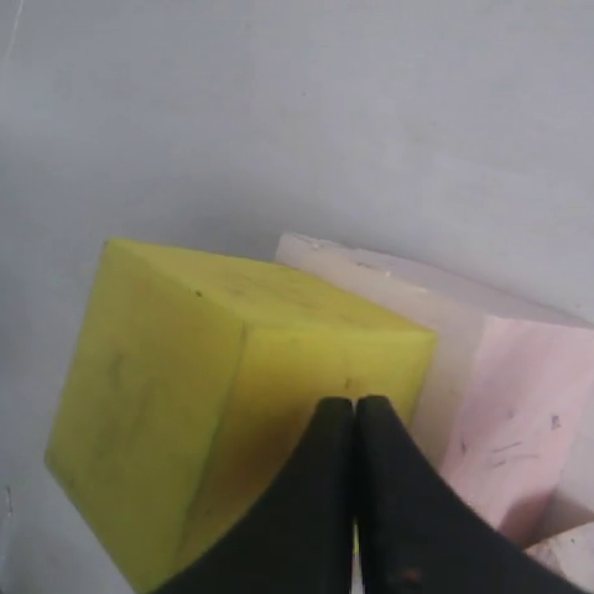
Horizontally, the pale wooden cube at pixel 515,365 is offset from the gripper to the right.
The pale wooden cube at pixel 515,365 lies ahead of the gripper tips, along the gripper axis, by 1.5in.
